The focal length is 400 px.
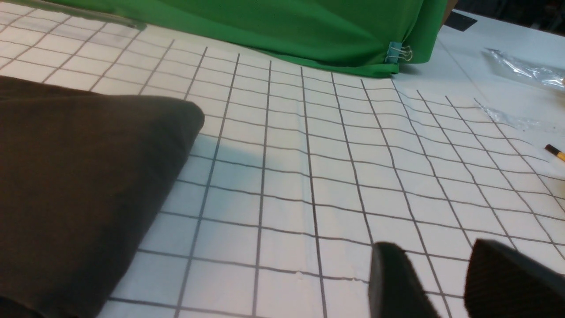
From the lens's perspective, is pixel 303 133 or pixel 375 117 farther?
pixel 375 117

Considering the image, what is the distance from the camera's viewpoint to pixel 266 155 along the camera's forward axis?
1.325 feet

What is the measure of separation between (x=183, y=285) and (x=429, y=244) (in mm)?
211

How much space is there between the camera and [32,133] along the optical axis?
0.273 metres

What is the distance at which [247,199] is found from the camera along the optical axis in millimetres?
345

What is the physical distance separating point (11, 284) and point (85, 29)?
17.46 inches

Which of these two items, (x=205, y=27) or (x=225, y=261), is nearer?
(x=225, y=261)

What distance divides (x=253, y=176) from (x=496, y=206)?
258 millimetres

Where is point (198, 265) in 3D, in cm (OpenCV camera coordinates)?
(-6.4, 7.0, 28.0)

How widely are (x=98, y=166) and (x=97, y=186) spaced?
1.7 centimetres

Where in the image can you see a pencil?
[555,154]

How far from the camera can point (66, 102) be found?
0.300 meters

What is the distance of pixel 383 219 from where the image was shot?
0.365m

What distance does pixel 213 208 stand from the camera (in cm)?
32.8

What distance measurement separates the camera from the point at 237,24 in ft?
2.006

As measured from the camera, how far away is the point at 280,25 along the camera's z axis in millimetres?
611

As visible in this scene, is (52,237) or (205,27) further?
(205,27)

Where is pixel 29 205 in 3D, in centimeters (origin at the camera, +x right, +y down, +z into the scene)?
(-15.0, 2.2, 23.2)
